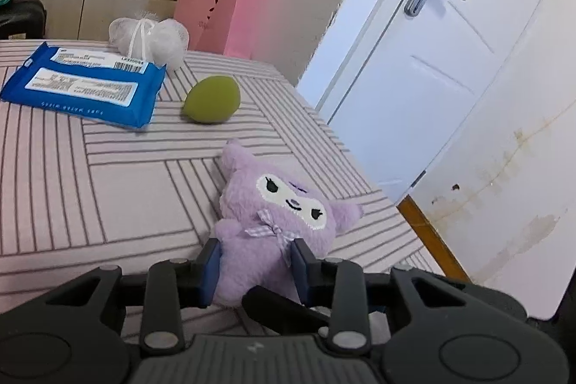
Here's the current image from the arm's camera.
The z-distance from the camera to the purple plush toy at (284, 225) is 0.169m.
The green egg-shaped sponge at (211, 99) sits 0.262m from the camera.
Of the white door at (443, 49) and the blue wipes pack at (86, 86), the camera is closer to the blue wipes pack.
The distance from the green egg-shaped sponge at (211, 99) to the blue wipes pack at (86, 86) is 0.104m.
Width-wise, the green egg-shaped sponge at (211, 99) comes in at 0.049m.
